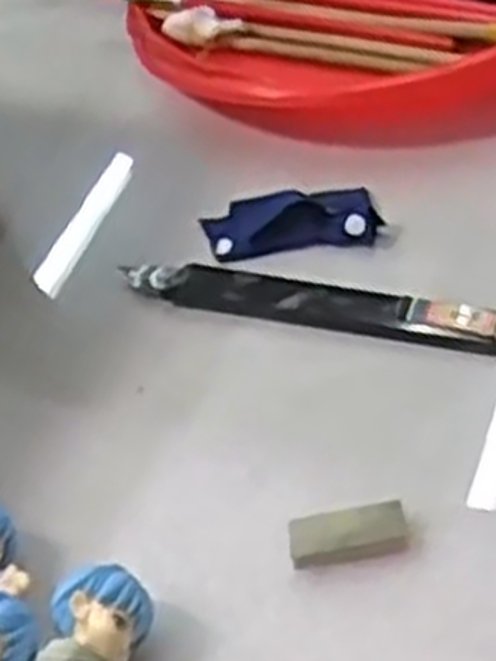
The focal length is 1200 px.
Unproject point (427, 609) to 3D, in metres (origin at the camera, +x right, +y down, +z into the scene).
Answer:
(0.051, 0.079, 0.347)

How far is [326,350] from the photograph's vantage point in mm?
417

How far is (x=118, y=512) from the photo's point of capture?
382 millimetres

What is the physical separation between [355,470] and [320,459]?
1.3 centimetres

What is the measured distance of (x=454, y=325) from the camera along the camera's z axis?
40.4 centimetres

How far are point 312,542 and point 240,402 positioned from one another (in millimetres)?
65

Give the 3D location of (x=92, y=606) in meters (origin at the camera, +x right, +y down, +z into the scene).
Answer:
(-0.042, 0.074, 0.336)

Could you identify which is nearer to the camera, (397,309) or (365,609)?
(365,609)

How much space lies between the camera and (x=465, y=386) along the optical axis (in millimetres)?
399

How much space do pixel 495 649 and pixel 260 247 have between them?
175 mm

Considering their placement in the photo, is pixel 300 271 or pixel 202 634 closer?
pixel 202 634

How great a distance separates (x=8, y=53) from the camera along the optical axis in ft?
1.921

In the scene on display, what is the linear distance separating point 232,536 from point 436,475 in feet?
0.214

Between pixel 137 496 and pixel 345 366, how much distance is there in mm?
83

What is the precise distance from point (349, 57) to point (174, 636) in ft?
0.870

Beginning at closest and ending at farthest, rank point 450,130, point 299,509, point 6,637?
point 6,637 → point 299,509 → point 450,130

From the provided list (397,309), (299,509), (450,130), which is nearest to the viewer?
(299,509)

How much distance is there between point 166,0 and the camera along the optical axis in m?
0.540

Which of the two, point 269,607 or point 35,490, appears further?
point 35,490

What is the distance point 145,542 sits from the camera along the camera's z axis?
1.229 ft

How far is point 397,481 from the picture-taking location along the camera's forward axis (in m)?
0.372

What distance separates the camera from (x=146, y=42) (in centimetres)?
52.5

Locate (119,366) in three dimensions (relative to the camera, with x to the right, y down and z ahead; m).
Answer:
(-0.046, 0.013, 0.433)
